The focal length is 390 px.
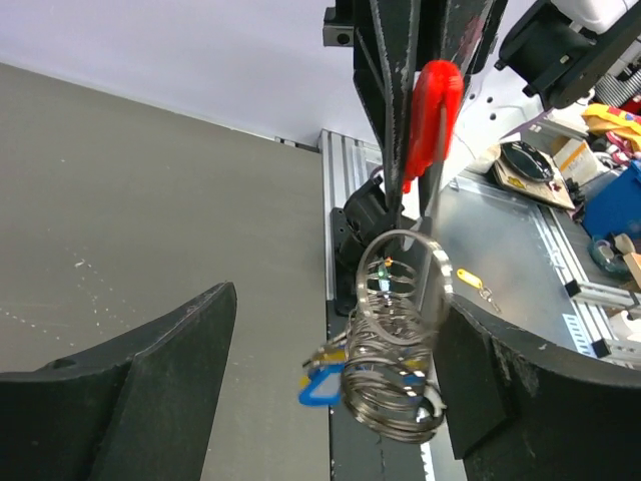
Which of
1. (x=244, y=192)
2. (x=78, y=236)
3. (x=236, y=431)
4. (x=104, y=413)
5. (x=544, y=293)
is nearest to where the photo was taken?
(x=104, y=413)

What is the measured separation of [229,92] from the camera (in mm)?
710

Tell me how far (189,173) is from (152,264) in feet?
0.570

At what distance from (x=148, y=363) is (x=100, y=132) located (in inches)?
24.42

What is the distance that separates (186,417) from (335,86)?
0.698 metres

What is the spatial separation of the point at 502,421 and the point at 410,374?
0.160ft

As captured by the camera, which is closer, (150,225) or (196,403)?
(196,403)

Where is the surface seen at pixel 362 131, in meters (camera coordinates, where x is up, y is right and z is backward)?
(0.223, 0.074, -0.798)

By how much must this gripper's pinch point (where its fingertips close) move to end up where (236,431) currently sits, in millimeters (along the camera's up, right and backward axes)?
(-183, -95, -265)

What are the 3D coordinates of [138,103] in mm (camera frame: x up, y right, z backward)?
(231, -315, -654)

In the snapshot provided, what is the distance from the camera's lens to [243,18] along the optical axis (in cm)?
61.5

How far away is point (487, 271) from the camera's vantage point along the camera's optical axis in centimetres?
71.8

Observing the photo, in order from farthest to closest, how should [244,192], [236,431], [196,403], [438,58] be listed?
[244,192]
[236,431]
[438,58]
[196,403]

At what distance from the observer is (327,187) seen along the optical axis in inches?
27.50

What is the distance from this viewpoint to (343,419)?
1.510 feet

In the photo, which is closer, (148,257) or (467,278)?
(148,257)

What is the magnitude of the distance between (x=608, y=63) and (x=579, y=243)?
252.3 cm

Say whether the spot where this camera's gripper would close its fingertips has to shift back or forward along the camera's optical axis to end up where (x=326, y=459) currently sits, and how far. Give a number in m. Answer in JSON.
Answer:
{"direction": "forward", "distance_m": 0.281}

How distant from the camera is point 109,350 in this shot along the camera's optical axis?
0.084 metres

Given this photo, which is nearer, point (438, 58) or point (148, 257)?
point (438, 58)

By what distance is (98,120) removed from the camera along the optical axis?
23.67 inches

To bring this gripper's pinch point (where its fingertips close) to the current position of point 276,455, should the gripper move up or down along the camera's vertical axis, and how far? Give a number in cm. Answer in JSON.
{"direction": "down", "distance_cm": 20.9}

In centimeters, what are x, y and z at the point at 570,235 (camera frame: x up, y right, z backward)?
(3.3, 159.5, -252.7)

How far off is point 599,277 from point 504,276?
2098mm

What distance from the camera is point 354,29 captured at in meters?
0.171

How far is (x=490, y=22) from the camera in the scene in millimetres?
158

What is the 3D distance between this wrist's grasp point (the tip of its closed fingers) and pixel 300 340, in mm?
373
